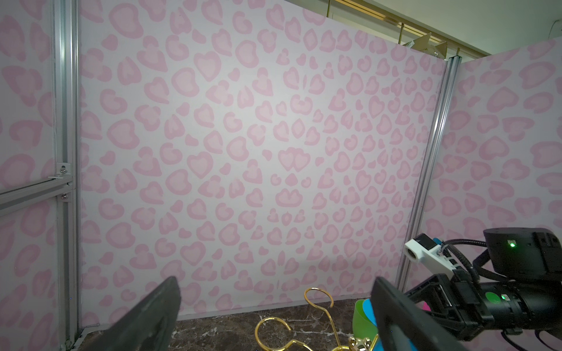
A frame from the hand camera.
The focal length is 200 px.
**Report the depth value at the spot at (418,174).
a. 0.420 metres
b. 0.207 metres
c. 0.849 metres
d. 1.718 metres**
c. 0.849 metres

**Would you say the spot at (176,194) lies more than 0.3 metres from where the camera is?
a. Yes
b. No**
a. Yes

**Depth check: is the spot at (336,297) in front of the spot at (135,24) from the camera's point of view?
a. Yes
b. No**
b. No

